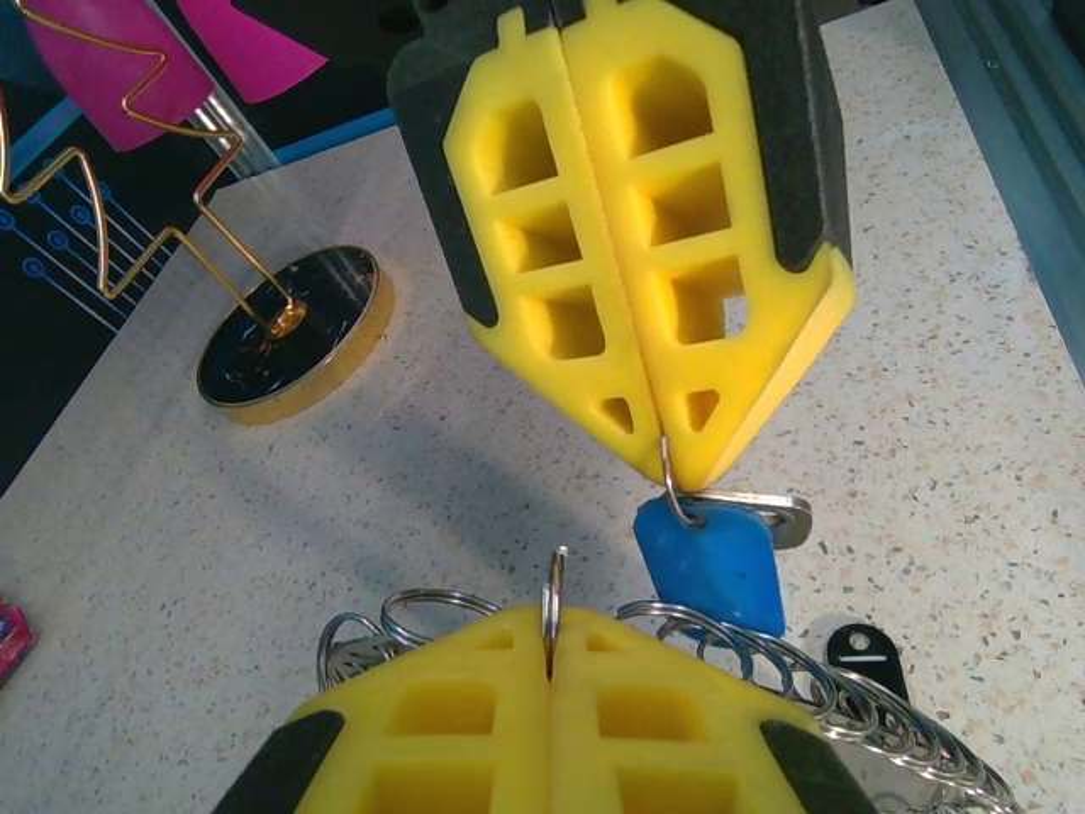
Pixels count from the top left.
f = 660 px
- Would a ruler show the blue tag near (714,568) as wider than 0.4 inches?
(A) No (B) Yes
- B
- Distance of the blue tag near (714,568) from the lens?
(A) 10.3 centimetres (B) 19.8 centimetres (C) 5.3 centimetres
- A
